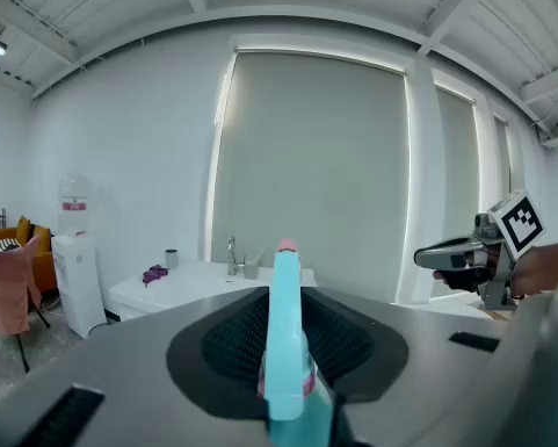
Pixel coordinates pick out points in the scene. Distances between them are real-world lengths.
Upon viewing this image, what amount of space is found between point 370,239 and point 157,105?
77.05 inches

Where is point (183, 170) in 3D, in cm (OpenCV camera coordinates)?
(-64.4, -34.4, 106.8)

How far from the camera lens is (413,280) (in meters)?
1.15

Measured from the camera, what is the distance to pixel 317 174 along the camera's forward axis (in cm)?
120.0

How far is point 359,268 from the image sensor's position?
126.3 centimetres

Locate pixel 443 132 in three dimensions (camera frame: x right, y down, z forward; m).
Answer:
(1.445, -0.755, 1.032)

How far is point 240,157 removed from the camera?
3.943ft

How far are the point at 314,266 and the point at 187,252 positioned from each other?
35.21 inches

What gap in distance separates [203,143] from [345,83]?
123.2cm

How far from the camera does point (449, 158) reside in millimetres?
1065

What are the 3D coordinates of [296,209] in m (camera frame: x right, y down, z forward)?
(0.123, -0.098, 1.228)

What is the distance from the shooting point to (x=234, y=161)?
1206 millimetres

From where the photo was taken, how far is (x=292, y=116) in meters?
1.16

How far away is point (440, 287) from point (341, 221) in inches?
45.42

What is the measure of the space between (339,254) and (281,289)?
1259 mm

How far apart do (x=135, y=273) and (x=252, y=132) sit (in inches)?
55.47

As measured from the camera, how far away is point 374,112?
1.13 meters

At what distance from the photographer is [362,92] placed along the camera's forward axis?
43.97 inches
